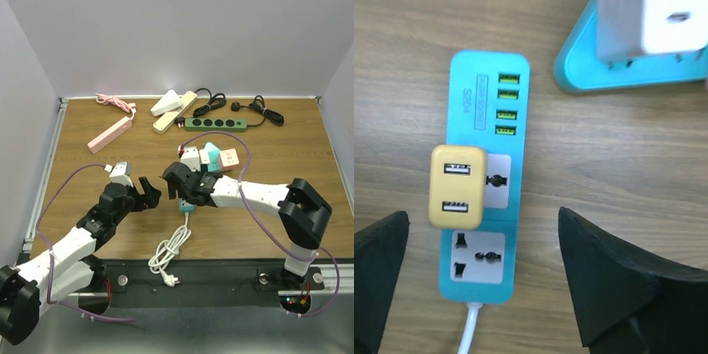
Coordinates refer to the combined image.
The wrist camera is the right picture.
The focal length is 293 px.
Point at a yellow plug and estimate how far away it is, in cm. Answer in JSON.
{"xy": [456, 187], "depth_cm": 13.7}
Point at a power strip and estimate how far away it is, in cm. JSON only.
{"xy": [476, 103], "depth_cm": 17.9}
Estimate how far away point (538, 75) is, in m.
0.207
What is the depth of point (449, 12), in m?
0.203
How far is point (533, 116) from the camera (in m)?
0.210
